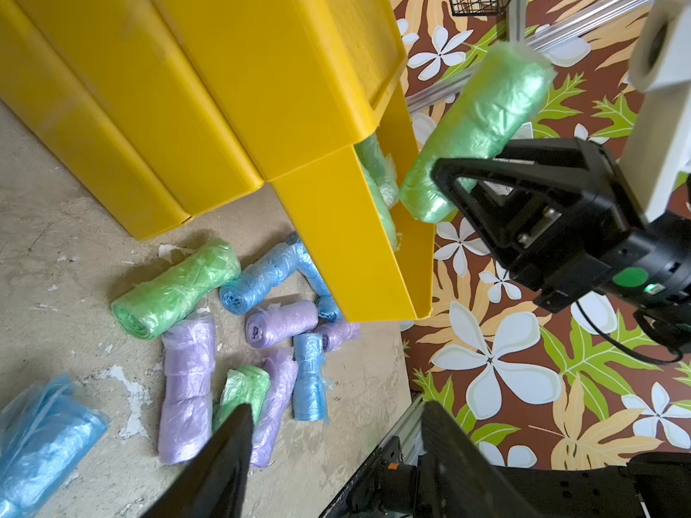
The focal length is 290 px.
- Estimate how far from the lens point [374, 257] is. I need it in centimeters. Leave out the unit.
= 18.5
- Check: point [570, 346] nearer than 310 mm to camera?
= Nope
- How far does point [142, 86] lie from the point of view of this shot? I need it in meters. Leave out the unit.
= 0.153
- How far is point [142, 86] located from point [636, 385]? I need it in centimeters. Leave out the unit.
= 85.2
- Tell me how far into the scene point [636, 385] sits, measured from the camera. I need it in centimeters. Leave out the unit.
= 57.2
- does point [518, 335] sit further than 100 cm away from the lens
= Nope
